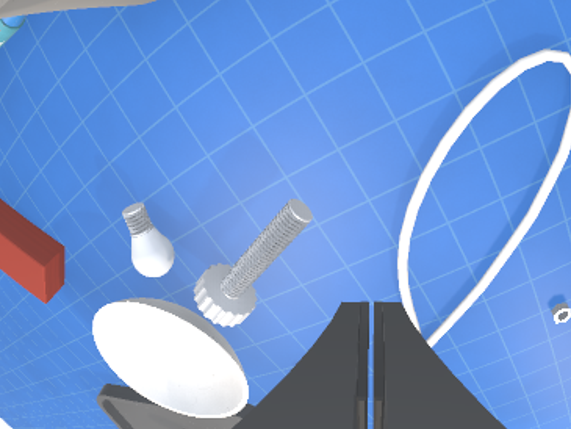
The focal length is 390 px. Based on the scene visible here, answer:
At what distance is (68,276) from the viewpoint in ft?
0.749

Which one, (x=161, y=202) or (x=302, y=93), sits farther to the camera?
(x=161, y=202)

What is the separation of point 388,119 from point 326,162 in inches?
1.19

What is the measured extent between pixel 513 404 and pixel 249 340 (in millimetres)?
178

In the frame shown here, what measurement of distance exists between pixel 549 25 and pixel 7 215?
0.302m

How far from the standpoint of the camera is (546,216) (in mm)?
139

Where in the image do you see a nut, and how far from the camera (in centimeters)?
(562, 315), 15.9 centimeters

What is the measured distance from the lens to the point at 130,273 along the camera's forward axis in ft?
0.689

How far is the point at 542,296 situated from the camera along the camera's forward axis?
0.520 ft

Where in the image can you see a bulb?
(147, 243)

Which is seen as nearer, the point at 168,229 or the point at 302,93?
the point at 302,93

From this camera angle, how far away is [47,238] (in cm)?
21.1

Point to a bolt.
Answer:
[229,290]

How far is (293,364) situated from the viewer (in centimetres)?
21.6

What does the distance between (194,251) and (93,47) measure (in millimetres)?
109

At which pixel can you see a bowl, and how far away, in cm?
(171, 357), 23.4 cm

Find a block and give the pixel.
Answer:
(17, 248)

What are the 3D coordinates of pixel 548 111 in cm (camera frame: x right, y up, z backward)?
(9.9, 4.0, -12.0)

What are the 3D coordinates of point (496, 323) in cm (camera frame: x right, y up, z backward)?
(10.7, -5.8, -17.2)

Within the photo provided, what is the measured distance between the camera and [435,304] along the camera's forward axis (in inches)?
6.84

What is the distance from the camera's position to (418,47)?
0.402 ft
